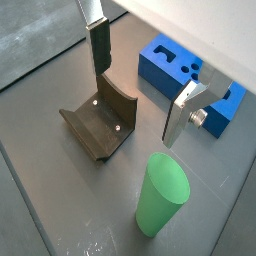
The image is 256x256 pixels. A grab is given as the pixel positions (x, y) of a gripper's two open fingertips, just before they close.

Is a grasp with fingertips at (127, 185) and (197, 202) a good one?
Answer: Yes

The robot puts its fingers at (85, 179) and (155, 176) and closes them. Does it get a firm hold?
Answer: No

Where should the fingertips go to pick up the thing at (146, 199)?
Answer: [[123, 185], [200, 195]]

